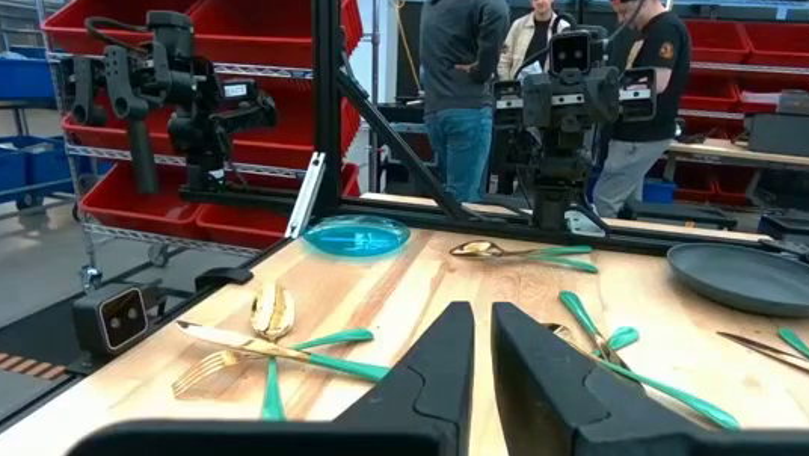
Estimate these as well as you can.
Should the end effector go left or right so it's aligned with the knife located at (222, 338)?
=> left
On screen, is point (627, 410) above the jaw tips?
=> no
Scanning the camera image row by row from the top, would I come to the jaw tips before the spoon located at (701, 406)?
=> yes
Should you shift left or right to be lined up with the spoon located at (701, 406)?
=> right
